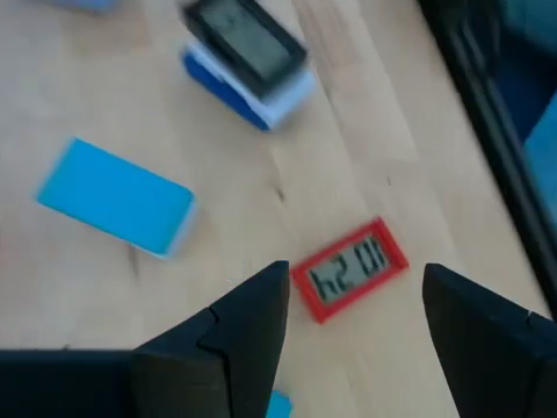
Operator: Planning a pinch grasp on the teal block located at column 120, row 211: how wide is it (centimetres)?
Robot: 3.5 centimetres
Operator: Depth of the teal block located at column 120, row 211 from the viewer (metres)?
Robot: 0.178 metres
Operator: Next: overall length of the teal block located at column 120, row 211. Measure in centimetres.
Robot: 6.6 centimetres
